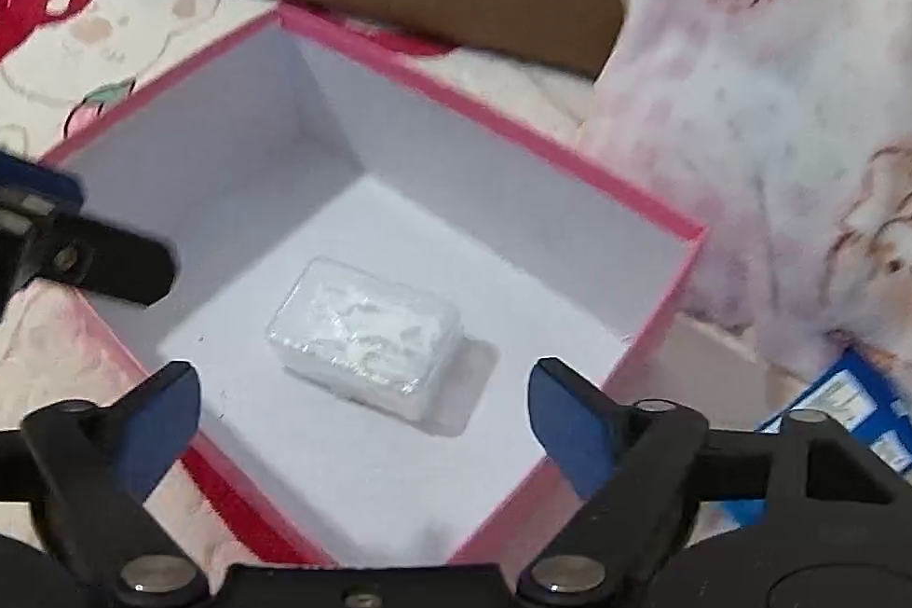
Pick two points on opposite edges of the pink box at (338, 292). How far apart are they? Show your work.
Real size ~ 23.8 cm
Edges: (223, 503), (451, 89)
Size in pixels = sqrt((451 - 223)**2 + (503 - 89)**2) = 473 px
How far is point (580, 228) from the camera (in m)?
0.334
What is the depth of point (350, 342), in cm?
35.1
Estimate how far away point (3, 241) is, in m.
0.106
